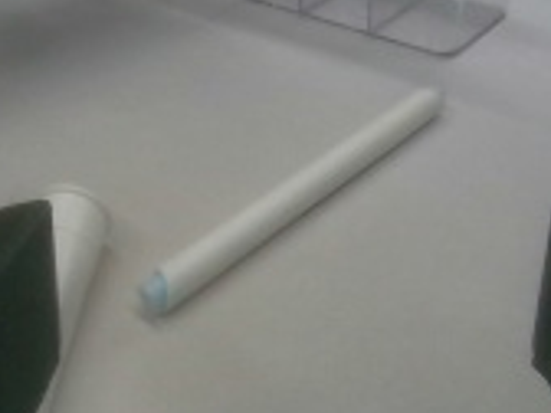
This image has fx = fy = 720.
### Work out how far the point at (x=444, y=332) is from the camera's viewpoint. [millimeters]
Roughly 207 millimeters.

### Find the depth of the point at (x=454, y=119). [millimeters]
Roughly 288 millimeters.

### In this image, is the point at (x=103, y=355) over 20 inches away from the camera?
No.

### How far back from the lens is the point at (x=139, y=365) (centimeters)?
Roughly 20.3 centimeters.

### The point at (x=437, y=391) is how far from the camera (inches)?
Roughly 7.6 inches.

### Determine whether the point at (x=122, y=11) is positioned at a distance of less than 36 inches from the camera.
Yes.

